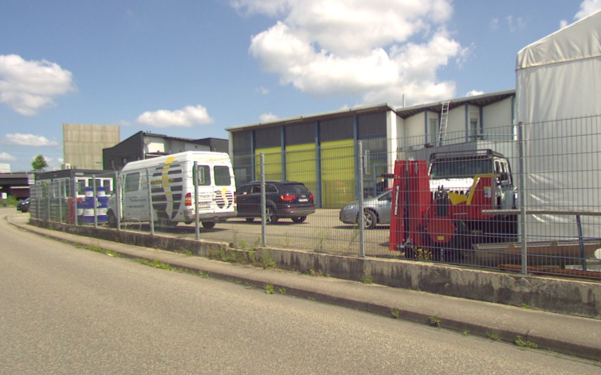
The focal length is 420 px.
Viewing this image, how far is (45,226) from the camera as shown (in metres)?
21.6

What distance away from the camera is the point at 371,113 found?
26788 mm

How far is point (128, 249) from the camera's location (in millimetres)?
12241

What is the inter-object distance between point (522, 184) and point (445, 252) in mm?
1619

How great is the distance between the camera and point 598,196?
5139 mm

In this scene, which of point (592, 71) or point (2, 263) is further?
point (2, 263)

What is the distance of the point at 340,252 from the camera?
810cm

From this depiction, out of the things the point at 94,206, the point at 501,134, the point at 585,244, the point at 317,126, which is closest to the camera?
the point at 585,244

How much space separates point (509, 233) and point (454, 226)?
1.07 m

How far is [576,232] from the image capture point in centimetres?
529

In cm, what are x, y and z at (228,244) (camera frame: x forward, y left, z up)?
(945, 158, -122)

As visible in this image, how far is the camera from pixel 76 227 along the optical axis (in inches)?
680

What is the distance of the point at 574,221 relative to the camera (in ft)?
17.3

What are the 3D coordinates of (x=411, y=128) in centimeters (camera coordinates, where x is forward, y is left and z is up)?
(2662, -707, 364)

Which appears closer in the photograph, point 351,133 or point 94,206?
point 94,206

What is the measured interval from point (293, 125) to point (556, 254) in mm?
26514

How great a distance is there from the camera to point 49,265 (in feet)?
32.8

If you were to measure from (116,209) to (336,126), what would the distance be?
1908 centimetres

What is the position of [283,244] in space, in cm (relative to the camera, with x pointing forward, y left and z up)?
(957, 37, -125)

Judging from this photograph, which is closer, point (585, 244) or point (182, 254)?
point (585, 244)

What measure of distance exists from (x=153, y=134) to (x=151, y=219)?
42.3 meters

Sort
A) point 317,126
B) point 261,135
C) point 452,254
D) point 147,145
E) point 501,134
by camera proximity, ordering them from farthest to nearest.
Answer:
point 147,145 > point 261,135 > point 317,126 > point 501,134 > point 452,254

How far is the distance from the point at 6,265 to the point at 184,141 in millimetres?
41897
